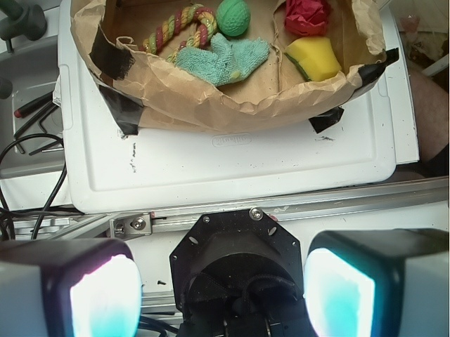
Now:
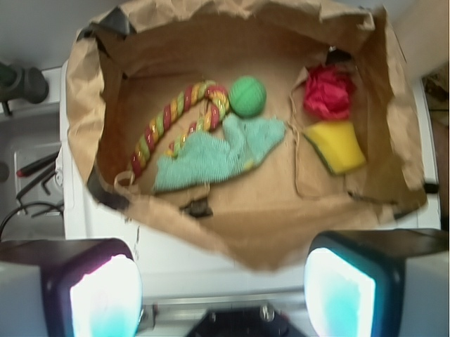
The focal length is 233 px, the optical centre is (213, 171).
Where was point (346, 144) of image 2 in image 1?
[321, 54]
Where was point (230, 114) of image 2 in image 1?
[218, 33]
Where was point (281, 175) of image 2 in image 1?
[265, 91]
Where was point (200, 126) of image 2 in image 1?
[190, 44]
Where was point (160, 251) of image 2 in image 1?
[155, 165]
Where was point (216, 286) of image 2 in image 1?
[207, 194]
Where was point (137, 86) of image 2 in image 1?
[131, 11]
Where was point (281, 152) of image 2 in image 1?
[266, 71]
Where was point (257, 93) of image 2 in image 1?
[242, 10]
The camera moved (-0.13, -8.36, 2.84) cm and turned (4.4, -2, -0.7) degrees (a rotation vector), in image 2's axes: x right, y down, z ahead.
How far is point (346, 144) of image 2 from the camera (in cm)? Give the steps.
In image 1: (321, 54)
Lens distortion: too large to triangulate
Depth ≈ 22.6 cm
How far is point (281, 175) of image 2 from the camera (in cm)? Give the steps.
In image 1: (265, 91)
Lens distortion: small
Corrected for the turn = (265, 91) rotated by (-4.4, 2, 0.7) degrees = (273, 111)
Parallax in y = 111 − 175 = -64 px
Pixels from centre = 111 − 171 = -60 px
Depth = (focal length × move down − pixels from centre × move ahead) / parallax = (233 × (-8.36) − (-60) × 2.84) / (-64) = (-1947.88 − (-170.4)) / (-64) = -1777.48 / (-64) = 27.8 cm
